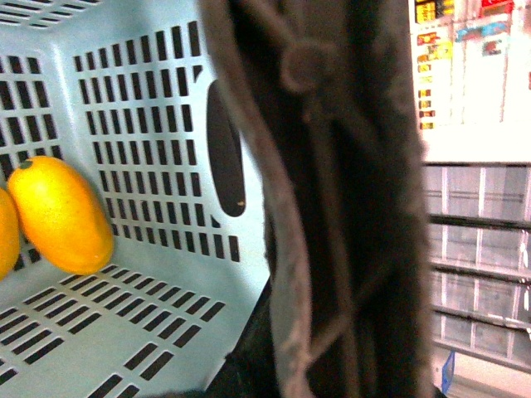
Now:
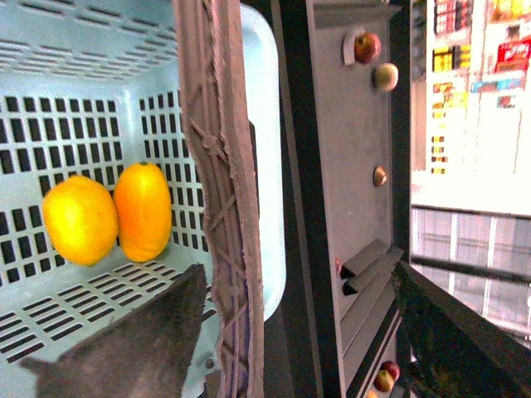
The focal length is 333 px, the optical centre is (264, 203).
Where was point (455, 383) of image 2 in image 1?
on the gripper
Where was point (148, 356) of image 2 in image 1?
on the gripper
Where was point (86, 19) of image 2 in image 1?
out of view
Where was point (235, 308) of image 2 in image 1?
moved
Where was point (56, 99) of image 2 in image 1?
out of view
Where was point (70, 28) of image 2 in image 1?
out of view
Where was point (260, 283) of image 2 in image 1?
moved
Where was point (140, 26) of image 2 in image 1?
out of view
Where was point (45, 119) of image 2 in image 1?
out of view
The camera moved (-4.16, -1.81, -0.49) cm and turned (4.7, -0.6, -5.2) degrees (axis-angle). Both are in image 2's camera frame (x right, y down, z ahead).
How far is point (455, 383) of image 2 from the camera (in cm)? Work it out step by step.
Same point in image 1: it moves with the camera, so can't triangulate
Estimated depth: about 7.3 cm
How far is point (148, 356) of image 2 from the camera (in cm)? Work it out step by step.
Same point in image 1: it moves with the camera, so can't triangulate
Estimated depth: about 6.2 cm
